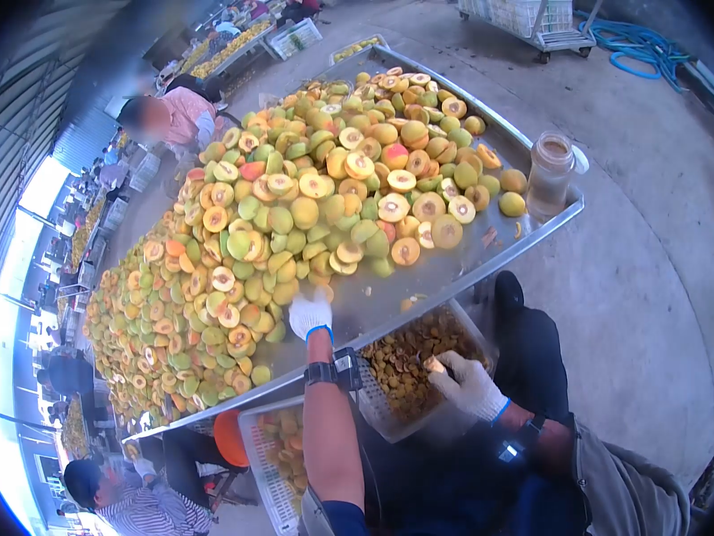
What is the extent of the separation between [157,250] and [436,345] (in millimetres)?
913

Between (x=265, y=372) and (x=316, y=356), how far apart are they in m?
0.295

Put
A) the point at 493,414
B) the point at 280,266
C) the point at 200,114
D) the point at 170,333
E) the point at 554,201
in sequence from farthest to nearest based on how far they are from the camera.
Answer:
1. the point at 200,114
2. the point at 170,333
3. the point at 280,266
4. the point at 554,201
5. the point at 493,414

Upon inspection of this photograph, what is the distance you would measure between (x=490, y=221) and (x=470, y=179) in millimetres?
105

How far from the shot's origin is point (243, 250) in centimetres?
57.4

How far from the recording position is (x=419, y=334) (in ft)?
2.862

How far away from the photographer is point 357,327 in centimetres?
60.3

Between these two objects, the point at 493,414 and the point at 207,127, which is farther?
the point at 207,127

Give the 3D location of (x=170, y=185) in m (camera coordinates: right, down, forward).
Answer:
(-1.157, -0.517, 1.368)

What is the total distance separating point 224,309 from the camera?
606 mm

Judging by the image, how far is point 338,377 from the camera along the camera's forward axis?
423 mm

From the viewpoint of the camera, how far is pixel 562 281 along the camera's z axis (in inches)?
31.44

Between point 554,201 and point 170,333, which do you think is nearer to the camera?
point 554,201

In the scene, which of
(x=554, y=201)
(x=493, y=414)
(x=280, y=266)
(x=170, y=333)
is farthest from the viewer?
(x=170, y=333)

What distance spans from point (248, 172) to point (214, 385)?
22.80 inches

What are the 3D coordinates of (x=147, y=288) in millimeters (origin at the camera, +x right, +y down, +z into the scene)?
(-649, 58, 669)

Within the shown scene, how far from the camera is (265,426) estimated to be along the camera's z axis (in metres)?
0.835

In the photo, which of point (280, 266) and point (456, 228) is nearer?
point (456, 228)

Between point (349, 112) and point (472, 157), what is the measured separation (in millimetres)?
377

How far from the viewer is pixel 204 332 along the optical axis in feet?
2.059

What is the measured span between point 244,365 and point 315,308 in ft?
0.998

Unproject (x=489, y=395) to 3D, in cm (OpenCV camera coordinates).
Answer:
(20.6, 19.8, 36.0)

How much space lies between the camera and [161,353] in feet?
2.400
